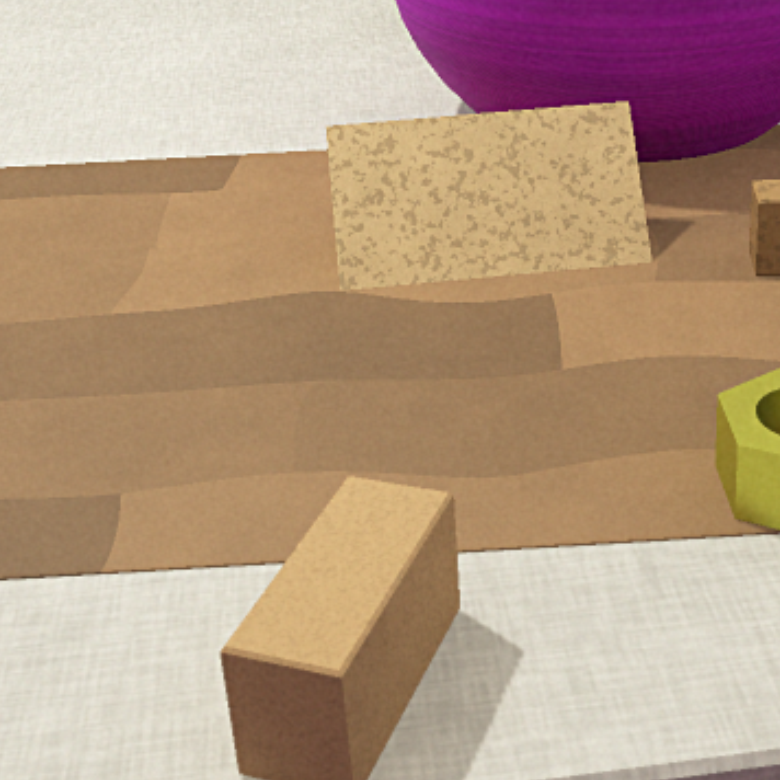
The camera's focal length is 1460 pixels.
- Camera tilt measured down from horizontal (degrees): 31 degrees
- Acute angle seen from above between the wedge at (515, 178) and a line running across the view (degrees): 4 degrees
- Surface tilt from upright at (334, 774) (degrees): 0 degrees
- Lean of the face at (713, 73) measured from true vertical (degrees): 21 degrees
